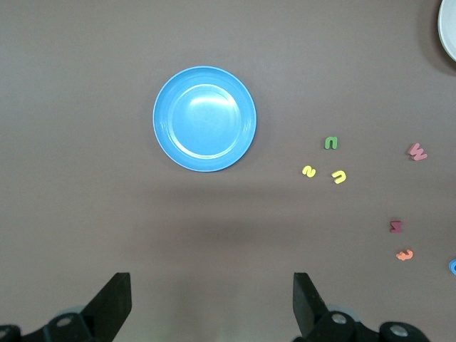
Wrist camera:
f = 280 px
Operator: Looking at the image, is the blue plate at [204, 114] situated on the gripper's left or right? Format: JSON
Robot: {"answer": "left"}
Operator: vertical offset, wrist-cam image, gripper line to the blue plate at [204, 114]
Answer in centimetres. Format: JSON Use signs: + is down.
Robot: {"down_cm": -14.5}
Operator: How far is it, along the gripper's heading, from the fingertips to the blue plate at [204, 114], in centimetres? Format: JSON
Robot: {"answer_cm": 38.9}
